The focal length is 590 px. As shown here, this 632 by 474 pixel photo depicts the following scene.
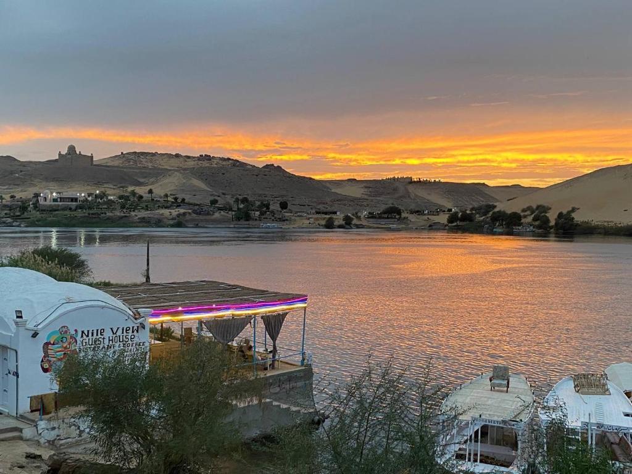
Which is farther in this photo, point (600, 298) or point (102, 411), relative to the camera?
point (600, 298)

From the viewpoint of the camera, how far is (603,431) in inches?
705

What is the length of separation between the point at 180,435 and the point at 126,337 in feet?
18.3

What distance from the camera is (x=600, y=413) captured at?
18078 millimetres

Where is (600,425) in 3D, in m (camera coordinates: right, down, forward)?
(8.32, 5.51, 17.38)

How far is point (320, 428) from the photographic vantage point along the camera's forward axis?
19.8 metres

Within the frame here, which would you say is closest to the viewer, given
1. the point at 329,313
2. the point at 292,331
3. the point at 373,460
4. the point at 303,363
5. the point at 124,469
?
the point at 373,460

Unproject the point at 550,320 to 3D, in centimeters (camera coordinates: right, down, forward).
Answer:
(1851, 661, 4700)

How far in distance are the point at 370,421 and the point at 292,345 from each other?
65.2 ft

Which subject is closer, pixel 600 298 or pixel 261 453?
pixel 261 453

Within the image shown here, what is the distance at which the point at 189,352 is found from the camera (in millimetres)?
13344

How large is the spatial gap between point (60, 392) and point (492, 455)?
12.0 m

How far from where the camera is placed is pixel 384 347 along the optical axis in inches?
1387

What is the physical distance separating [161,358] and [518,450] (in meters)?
10.5

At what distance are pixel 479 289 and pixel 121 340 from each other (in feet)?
179

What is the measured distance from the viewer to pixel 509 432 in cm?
1797

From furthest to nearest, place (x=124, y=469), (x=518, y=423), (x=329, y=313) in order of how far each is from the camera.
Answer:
(x=329, y=313) → (x=518, y=423) → (x=124, y=469)

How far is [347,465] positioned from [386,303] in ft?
144

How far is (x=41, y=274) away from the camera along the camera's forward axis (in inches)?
770

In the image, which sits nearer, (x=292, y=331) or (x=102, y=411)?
(x=102, y=411)

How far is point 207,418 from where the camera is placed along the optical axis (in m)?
12.1

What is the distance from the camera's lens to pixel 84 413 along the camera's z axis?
12.2m

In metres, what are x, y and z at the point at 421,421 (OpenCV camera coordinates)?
(2.04, 3.56, 11.50)
